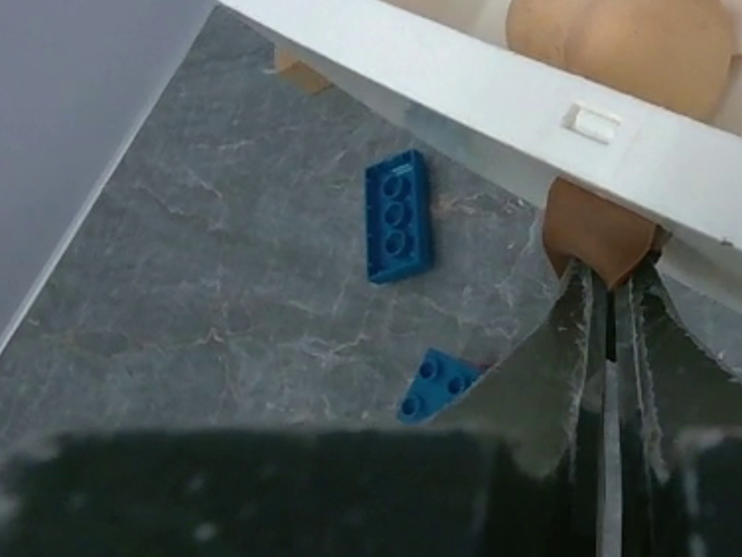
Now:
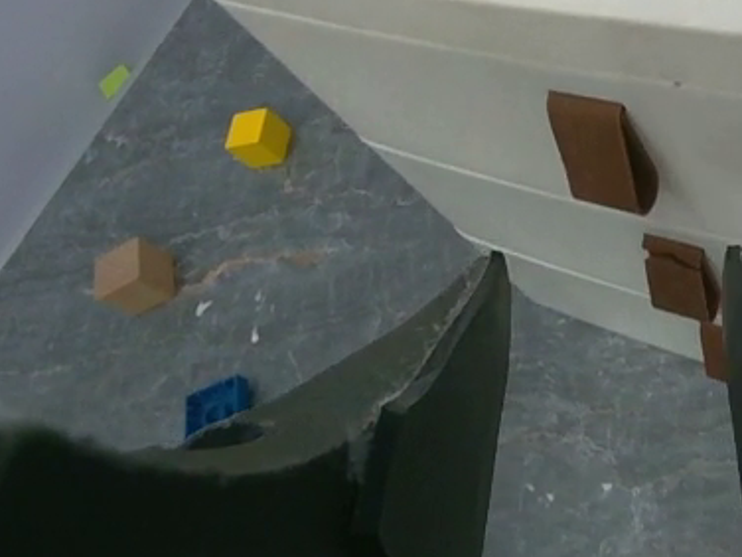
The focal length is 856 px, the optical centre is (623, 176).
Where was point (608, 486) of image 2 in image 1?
out of view
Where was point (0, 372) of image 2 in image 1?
[192, 145]
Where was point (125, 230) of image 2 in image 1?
hidden
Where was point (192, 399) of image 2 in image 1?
[371, 172]
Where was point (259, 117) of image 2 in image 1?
out of view
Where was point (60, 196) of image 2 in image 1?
out of view
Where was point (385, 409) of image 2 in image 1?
on the gripper
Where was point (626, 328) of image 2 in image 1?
out of view
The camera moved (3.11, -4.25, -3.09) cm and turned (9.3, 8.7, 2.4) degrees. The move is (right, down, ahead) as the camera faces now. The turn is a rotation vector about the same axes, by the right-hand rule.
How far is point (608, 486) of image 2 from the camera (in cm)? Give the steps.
In image 1: out of view, so can't triangulate
Depth ≈ 36.7 cm
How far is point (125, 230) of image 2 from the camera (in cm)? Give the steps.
In image 1: hidden, so can't triangulate
Depth ≈ 54.4 cm
